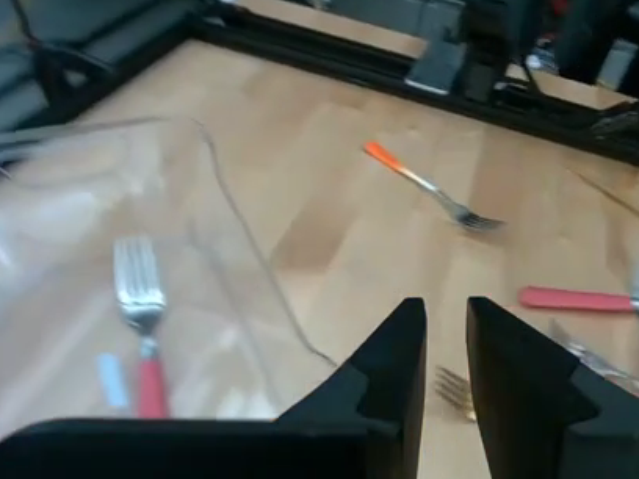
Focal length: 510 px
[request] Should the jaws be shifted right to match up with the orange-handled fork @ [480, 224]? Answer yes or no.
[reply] Yes
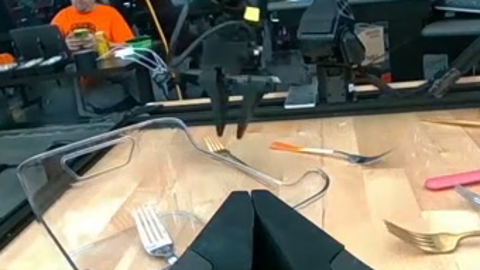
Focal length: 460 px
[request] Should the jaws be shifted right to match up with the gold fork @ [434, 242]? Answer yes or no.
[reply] Yes
